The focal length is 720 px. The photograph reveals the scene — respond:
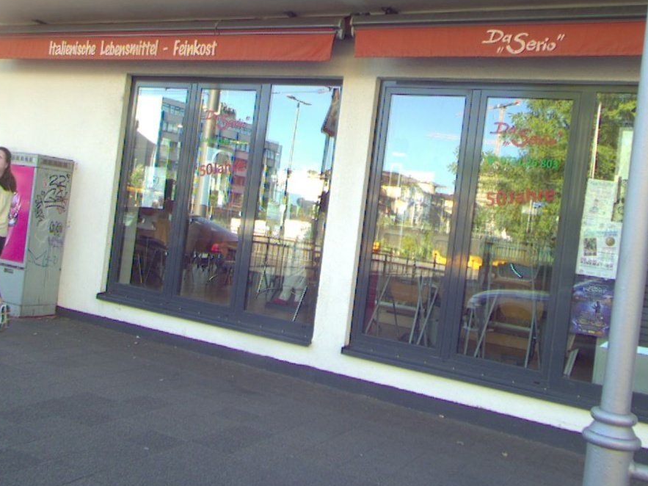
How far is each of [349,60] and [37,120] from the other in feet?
13.5

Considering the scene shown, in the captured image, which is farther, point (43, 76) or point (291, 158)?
point (291, 158)

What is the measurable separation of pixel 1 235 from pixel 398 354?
389cm

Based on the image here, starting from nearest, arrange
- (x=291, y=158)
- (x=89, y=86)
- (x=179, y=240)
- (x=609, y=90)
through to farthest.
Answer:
(x=609, y=90) → (x=179, y=240) → (x=89, y=86) → (x=291, y=158)

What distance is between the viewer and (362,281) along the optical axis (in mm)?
6401

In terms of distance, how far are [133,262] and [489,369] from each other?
4053mm

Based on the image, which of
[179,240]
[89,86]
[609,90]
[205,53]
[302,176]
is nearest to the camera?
[609,90]

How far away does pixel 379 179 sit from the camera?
6.44 m

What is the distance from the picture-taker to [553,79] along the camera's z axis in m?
5.72

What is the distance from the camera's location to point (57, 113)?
8.33 metres

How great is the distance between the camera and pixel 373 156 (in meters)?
6.46

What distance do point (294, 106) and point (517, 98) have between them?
9.33 meters

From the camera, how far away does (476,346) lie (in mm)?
6593

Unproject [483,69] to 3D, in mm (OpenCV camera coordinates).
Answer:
(1312, -1377, 5966)

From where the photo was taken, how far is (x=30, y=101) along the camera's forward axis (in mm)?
8548

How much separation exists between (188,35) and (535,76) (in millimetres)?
3282

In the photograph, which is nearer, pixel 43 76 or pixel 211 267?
pixel 43 76

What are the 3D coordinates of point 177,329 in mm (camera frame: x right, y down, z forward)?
(-1486, 848, 7343)

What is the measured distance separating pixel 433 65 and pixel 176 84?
9.42 feet

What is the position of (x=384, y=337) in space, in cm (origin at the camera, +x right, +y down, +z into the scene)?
(65, 96, 774)

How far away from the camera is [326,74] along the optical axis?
21.8 ft

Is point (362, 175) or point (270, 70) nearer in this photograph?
point (362, 175)

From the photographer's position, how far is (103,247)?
7.91 meters
